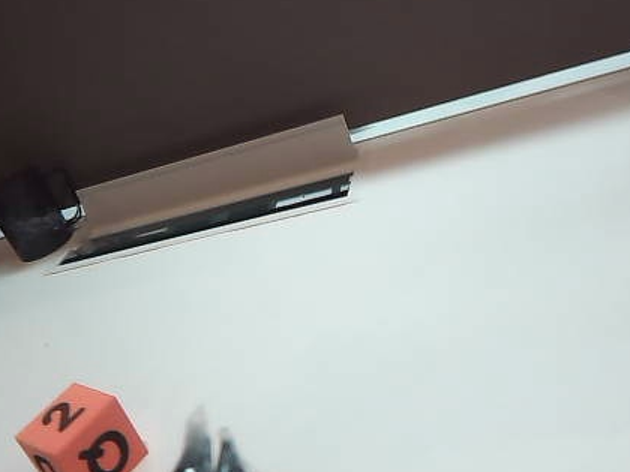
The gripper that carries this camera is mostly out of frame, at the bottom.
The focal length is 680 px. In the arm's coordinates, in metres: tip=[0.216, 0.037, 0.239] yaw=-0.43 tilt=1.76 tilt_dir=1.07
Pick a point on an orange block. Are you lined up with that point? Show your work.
Orange block: pixel (83, 445)
Where the gripper would land if lowered straight down: below the picture
Gap right in the picture ≈ -0.191 m
Gap up in the picture ≈ 0.268 m
Picture right, in the arm's axes = (cos(yaw), sin(yaw)) = (cos(-0.43), sin(-0.43)) = (0.909, -0.417)
Picture up, in the arm's axes = (-sin(yaw), cos(yaw)) = (0.417, 0.909)
Move = gap right × picture right + gap up × picture up = -0.191 × (0.909, -0.417) + 0.268 × (0.417, 0.909) = (-0.062, 0.323) m
Goal = tip + move = (0.216, 0.037) + (-0.062, 0.323) = (0.154, 0.360) m
Distance to move = √((-0.062)² + 0.323²) = 0.329 m
Lined up (within 0.02 m)? 0.329 ≥ 0.02, so no
